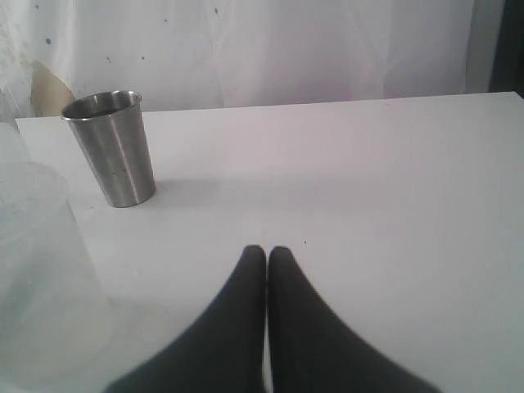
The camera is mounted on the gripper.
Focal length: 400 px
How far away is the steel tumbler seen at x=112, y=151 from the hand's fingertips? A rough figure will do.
approx. 32 centimeters
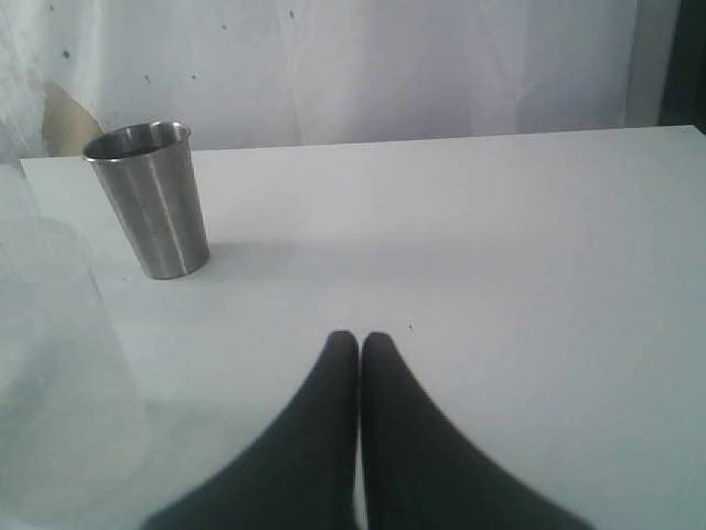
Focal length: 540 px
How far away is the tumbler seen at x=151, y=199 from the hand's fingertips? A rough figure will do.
approx. 32 centimeters
